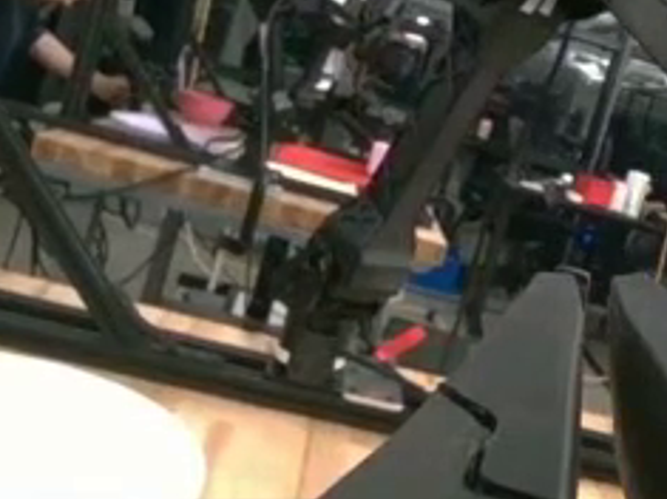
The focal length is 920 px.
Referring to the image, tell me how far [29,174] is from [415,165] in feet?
0.964

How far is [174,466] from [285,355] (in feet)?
0.565

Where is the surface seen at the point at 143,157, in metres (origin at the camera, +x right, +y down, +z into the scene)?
(-0.331, -0.171, 1.764)

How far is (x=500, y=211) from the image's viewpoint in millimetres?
4124

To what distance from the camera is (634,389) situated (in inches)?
3.49

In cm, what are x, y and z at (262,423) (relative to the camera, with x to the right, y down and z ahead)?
(-4.9, 13.1, 74.4)

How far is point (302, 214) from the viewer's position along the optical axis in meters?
1.688

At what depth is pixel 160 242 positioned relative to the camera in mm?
2130

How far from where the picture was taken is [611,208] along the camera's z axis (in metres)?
3.914

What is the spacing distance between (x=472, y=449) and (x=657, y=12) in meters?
0.572

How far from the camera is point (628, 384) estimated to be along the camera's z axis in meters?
0.091

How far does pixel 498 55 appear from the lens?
67.8 centimetres

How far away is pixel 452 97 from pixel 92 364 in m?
0.350

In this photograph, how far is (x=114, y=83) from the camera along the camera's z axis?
2031mm

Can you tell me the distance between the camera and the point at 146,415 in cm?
70.6

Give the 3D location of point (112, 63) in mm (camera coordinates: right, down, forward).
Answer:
(-427, -373, 1934)

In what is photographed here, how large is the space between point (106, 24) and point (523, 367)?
1914 millimetres
